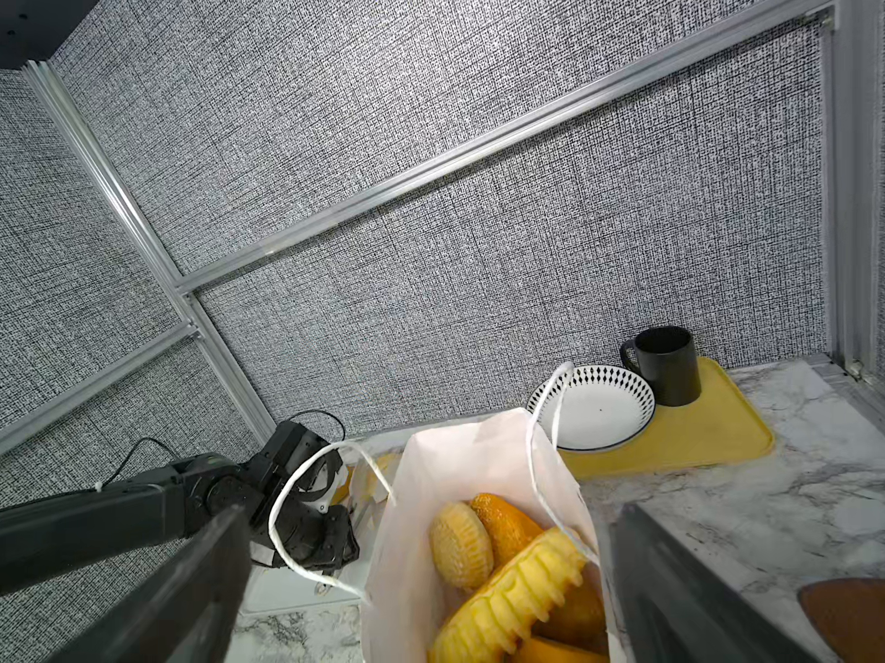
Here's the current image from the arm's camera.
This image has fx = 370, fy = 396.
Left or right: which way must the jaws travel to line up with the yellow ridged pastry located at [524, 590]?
Looks like right.
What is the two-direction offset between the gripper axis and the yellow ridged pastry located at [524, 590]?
The alignment correction needed for the yellow ridged pastry located at [524, 590] in the gripper frame is 2.8 in right and 8.0 in down.
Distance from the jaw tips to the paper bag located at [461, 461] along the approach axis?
8.4 in.
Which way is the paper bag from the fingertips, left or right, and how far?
Maybe 1.2 in right.
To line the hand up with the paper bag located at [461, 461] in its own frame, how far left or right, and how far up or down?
The alignment correction needed for the paper bag located at [461, 461] in the gripper's own frame is 1.2 in right and 7.7 in down.
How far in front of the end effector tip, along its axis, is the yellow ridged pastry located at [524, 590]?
The yellow ridged pastry located at [524, 590] is 4.1 in ahead.
